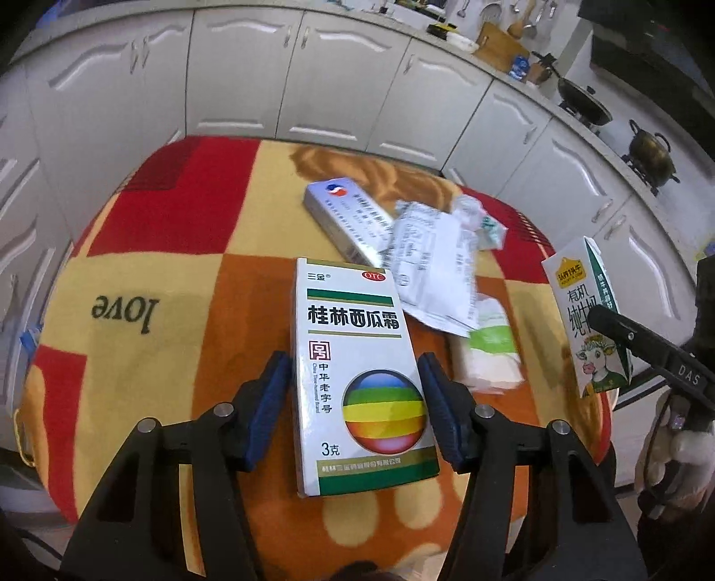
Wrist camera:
> From where this photo was taken, how far away is the surface at (117,298)? (in cm) Just the number.
13
> How far into the scene is the surface at (435,64), counting from the camera? (in cm) Just the number.
87
> How far back from the lens is the surface at (229,229)? (in cm) Just the number.
19
> What's nearer the camera in this picture, the surface at (333,56) or the surface at (492,369)?
surface at (492,369)
> Find the distance between the surface at (328,152) and the camera. (in cm) Just the number.
29
> Find the depth of the surface at (559,362). (in cm) Just the number.
22
